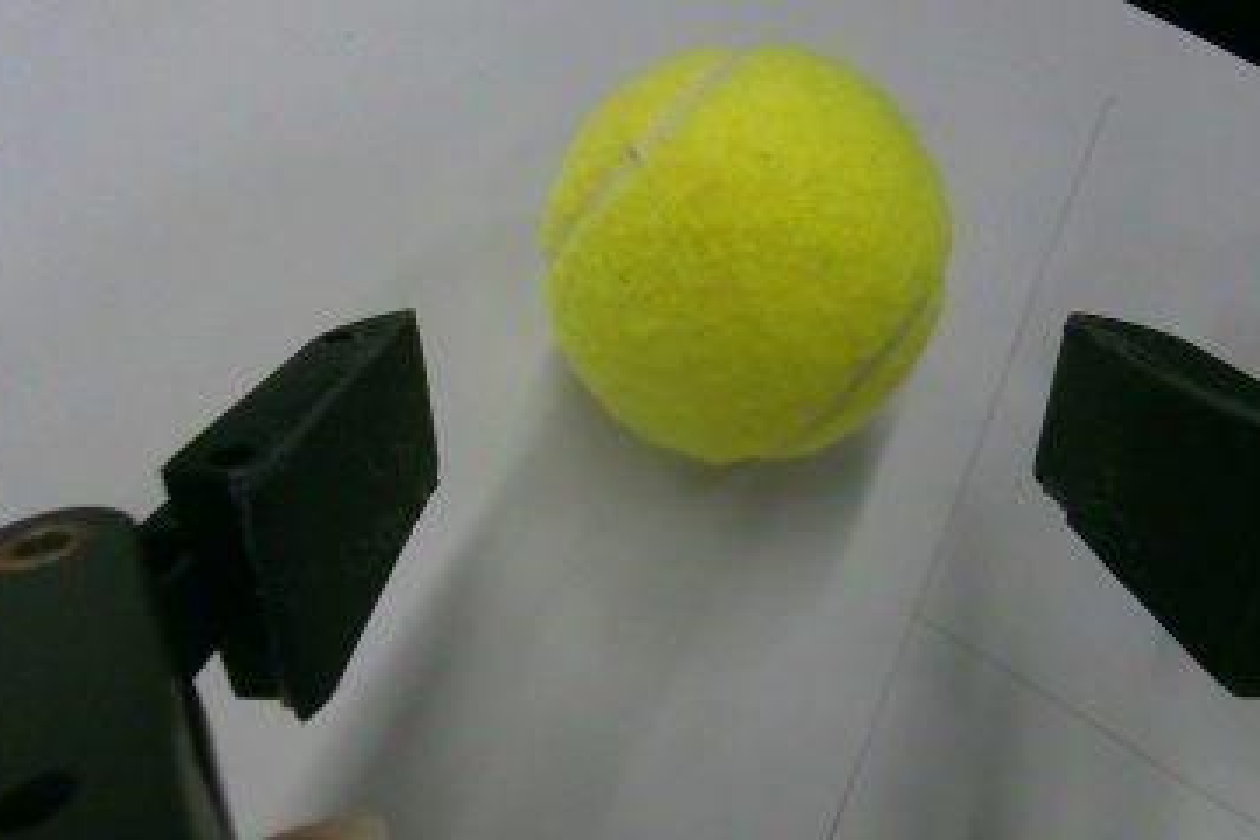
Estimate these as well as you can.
From the image, the width of the ball is estimated at six centimetres.
The camera sees the ball at a depth of ten centimetres.
